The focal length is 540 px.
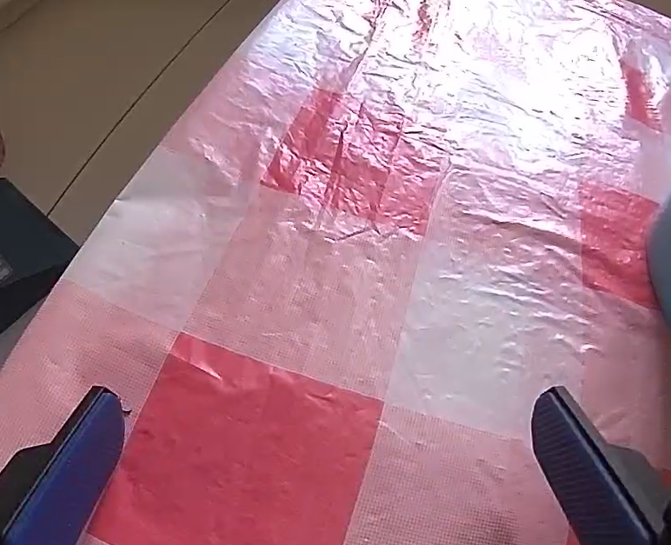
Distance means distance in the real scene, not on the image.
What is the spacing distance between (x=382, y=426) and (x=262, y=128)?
108 mm

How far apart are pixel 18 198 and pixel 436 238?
71.6cm

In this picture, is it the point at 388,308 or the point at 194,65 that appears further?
the point at 194,65

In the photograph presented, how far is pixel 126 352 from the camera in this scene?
0.125m

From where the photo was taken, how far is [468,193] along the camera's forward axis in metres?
0.176

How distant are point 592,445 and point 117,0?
1.268 m

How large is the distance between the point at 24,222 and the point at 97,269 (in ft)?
2.079

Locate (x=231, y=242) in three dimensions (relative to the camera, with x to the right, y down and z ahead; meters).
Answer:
(-0.030, -0.009, 0.151)

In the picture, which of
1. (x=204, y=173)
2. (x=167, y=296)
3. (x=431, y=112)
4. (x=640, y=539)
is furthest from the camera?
(x=431, y=112)

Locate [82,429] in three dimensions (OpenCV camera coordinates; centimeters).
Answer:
(-4.9, 3.1, 9.3)

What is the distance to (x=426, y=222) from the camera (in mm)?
166

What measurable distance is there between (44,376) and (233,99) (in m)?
0.117

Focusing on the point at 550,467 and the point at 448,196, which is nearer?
the point at 550,467

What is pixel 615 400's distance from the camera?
13.7 centimetres

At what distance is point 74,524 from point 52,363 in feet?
0.155

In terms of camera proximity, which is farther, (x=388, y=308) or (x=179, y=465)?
(x=388, y=308)

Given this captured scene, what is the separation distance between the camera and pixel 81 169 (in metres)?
0.747

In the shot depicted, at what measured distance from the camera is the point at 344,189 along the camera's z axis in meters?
0.169

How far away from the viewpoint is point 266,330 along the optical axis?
0.136m

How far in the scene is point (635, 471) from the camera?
0.079 metres

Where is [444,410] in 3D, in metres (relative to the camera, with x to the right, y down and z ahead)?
(0.027, 0.035, 0.130)

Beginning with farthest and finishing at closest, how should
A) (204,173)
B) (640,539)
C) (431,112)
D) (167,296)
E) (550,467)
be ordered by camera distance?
(431,112)
(204,173)
(167,296)
(550,467)
(640,539)

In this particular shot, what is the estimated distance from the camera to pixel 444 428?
12.7cm
